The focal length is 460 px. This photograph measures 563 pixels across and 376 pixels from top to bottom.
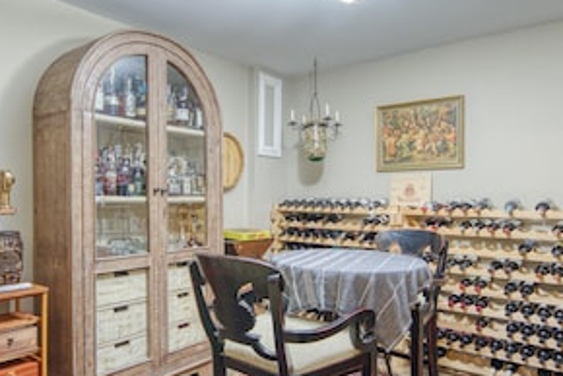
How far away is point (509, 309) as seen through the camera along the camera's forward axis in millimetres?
3190

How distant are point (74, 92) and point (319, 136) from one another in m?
2.01

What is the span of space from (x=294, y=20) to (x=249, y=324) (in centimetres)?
233

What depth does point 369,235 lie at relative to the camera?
3.84 m

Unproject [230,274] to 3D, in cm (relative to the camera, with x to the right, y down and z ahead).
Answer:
(-19, 30, 154)

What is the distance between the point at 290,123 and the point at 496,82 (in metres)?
1.89

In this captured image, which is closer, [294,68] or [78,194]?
[78,194]

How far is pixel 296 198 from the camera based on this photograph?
180 inches

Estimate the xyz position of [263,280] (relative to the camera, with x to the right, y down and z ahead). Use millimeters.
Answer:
(-69, 304, 1460)

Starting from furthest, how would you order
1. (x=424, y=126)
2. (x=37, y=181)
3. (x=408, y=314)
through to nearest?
(x=424, y=126)
(x=37, y=181)
(x=408, y=314)

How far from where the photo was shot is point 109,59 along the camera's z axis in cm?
258

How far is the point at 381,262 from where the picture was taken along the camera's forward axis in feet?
7.73

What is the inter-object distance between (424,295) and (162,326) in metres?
1.58

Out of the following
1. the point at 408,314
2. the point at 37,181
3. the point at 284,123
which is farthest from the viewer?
the point at 284,123

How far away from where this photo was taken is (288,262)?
2.35m

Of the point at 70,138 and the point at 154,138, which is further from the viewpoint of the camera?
the point at 154,138

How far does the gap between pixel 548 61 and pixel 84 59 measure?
310cm

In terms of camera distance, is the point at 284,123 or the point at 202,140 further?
the point at 284,123

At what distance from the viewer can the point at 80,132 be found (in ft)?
7.95

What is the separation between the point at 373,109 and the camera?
417cm

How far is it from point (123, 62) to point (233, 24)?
0.92 metres

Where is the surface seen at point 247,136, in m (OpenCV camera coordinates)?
(-0.35, -0.47, 4.34)

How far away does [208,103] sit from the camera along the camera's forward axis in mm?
3160
